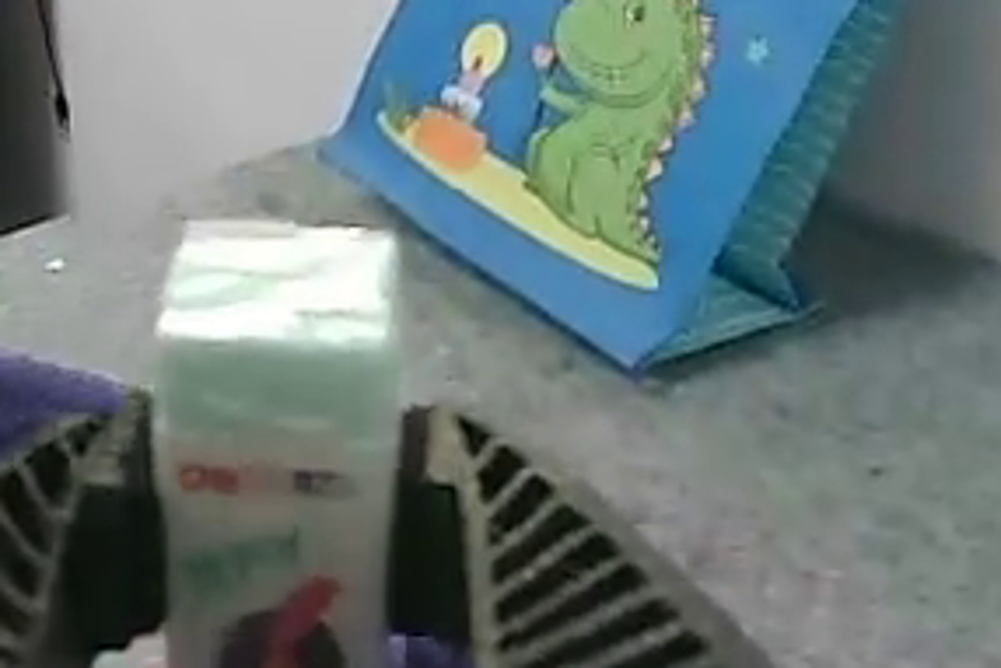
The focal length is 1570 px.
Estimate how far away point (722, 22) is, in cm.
50.8
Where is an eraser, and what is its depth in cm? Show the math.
Position in the image: (278, 522)
Edge pixels: (166, 542), (390, 542)
Size in pixels = 390 - 166 = 224 px
Actual size ≈ 1.7 cm
Depth = focal length · actual size / size in pixels = 1570 · 1.7 / 224 = 11.9 cm
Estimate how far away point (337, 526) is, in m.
0.12
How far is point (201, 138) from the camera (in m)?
1.05
